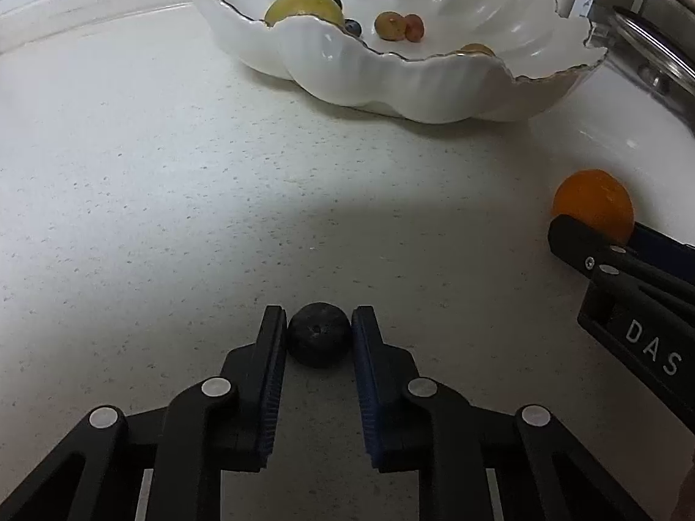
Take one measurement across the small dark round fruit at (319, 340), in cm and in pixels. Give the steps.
True size ≈ 2.2 cm
Opposite edges: (319, 302), (319, 369)
Apparent size = 369 − 302 = 67 px
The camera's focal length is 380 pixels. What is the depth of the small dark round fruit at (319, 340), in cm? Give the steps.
Depth = focal length × true size ÷ apparent size = 380 × 2.2 ÷ 67 = 12.5 cm
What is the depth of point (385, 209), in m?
0.164
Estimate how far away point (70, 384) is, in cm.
10.7
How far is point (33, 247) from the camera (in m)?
0.140
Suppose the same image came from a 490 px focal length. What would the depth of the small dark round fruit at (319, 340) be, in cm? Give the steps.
Depth = focal length × true size ÷ apparent size = 490 × 2.2 ÷ 67 = 16.1 cm
